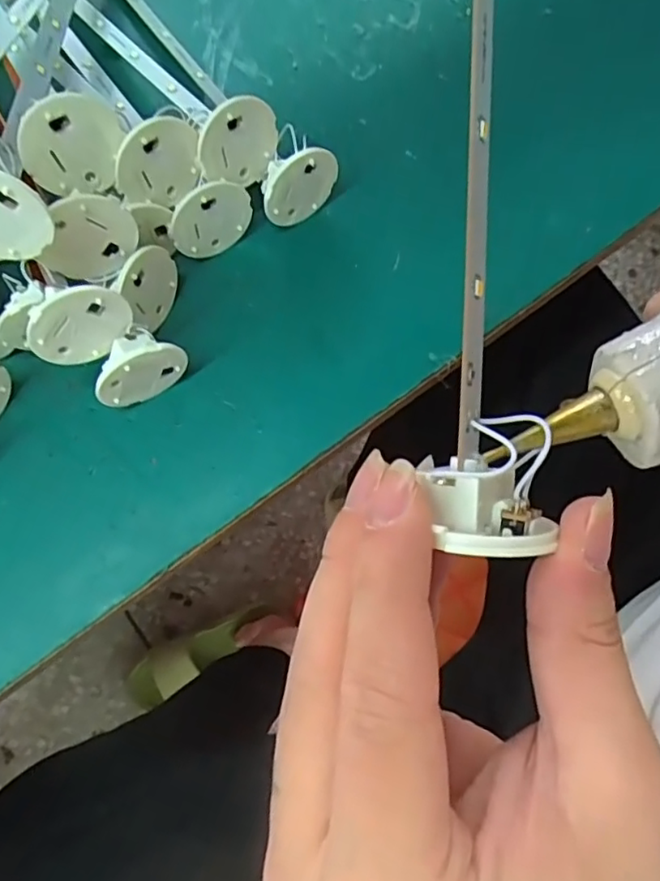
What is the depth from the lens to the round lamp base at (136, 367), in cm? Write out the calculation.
Edge pixels: (145, 330), (107, 406)
Actual size parallel to the image plane ≈ 3.6 cm
Size in pixels = √((145 − 107)² + (406 − 330)²) = 85 px
Focal length ≈ 610 px
Depth = focal length × actual size / size in pixels = 610 × 3.6 / 85 = 25.8 cm
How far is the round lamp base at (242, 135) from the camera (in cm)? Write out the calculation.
Edge pixels: (243, 95), (243, 187)
Actual size parallel to the image plane ≈ 3.9 cm
Size in pixels = 187 − 95 = 92 px
Depth = focal length × actual size / size in pixels = 610 × 3.9 / 92 = 25.9 cm
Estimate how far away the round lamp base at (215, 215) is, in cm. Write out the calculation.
Edge pixels: (171, 220), (251, 220)
Actual size parallel to the image plane ≈ 3.6 cm
Size in pixels = 251 − 171 = 80 px
Depth = focal length × actual size / size in pixels = 610 × 3.6 / 80 = 27.4 cm
